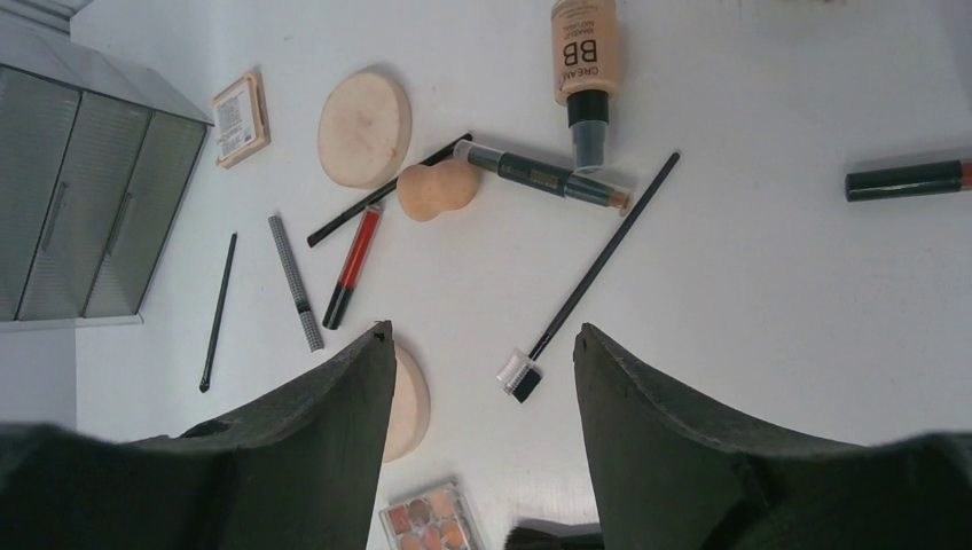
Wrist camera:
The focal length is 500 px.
<question>How far is the thin dark handle at (565, 312) from my fingertips (cm)? Use a full sentence.</question>
<answer>The gap from the gripper tips to the thin dark handle at (565, 312) is around 15.8cm.</answer>
<question>The round peach powder disc at (366, 117): nearer than 10cm to the end effector's fingertips? Reply YES or NO.</question>
<answer>NO</answer>
<question>What is the distance that the fingertips are from the eyeshadow palette at (426, 521) (cm)? Use a full sentence.</question>
<answer>The eyeshadow palette at (426, 521) lies roughly 25.7cm from the fingertips.</answer>
